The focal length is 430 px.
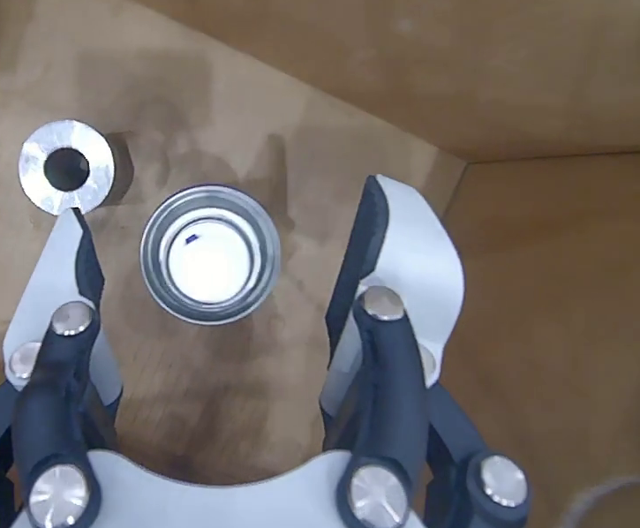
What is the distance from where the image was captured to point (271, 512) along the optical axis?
6.9 cm

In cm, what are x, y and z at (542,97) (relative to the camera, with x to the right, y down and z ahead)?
(7.1, -5.2, 14.3)

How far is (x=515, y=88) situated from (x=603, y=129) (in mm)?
31

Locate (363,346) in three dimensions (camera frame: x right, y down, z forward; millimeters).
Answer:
(7, 16, 91)

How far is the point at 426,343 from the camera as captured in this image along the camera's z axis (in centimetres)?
9.6

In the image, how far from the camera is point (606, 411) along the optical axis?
0.489ft

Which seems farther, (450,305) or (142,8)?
(142,8)

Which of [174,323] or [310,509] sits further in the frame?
[174,323]

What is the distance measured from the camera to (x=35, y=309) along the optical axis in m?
0.087

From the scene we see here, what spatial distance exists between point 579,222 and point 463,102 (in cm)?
6.1

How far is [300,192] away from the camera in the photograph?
0.231 meters

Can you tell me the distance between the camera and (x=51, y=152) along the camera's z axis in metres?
0.148

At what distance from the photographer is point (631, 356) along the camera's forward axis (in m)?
0.147

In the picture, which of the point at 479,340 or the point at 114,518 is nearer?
the point at 114,518

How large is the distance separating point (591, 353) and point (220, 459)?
191mm

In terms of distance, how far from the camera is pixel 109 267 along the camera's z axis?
0.214 m

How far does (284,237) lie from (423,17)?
0.139 m

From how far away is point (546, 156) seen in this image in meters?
0.195

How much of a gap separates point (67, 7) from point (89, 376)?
0.196 meters

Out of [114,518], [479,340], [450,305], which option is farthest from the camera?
[479,340]

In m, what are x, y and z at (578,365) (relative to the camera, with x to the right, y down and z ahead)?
(0.082, 0.033, 0.161)

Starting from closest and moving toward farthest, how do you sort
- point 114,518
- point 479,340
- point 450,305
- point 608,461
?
point 114,518 → point 450,305 → point 608,461 → point 479,340

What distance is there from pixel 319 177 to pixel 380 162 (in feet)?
0.115
